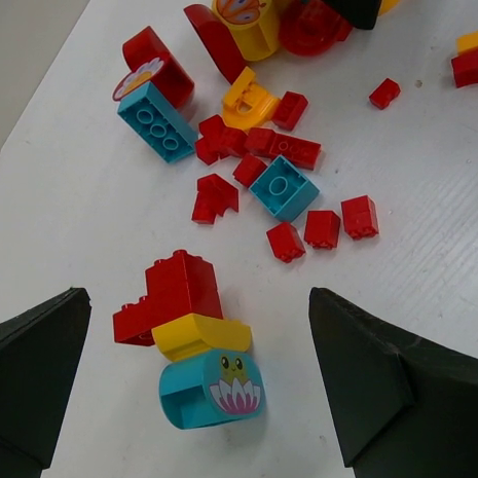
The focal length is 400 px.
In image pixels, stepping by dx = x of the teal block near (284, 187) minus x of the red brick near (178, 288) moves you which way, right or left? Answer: right
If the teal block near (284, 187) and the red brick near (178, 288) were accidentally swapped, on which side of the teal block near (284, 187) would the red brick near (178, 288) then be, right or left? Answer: right
